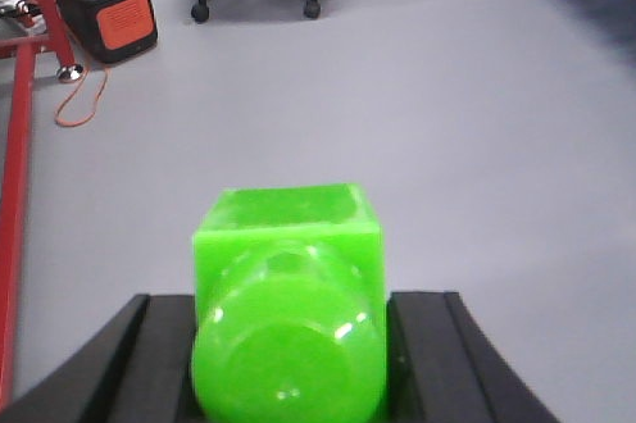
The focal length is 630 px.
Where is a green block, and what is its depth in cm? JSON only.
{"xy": [290, 292], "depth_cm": 9.3}
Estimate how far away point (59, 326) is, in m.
1.346
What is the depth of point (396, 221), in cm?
151.4
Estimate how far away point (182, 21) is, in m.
2.130
